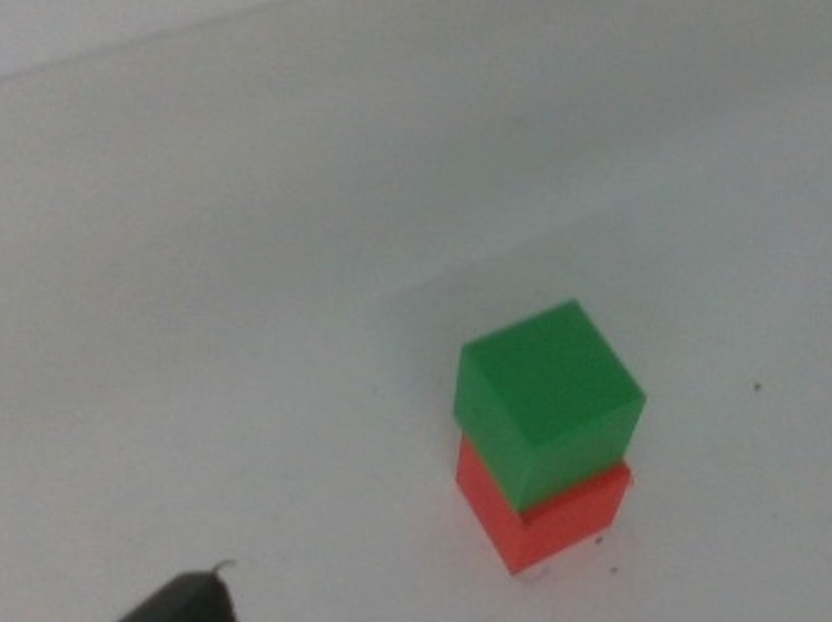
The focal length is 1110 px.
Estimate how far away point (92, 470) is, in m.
0.47
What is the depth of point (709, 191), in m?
0.59
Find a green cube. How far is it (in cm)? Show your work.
Location: (551, 398)
Edges: (509, 326), (587, 480)
Apparent size = sqrt((587 - 509)^2 + (480 - 326)^2) = 173 px
Actual size ≈ 6.6 cm
Distance from the camera = focal length * actual size / apparent size = 1110 * 6.6 / 173 = 42.3 cm
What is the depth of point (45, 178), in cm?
55.0
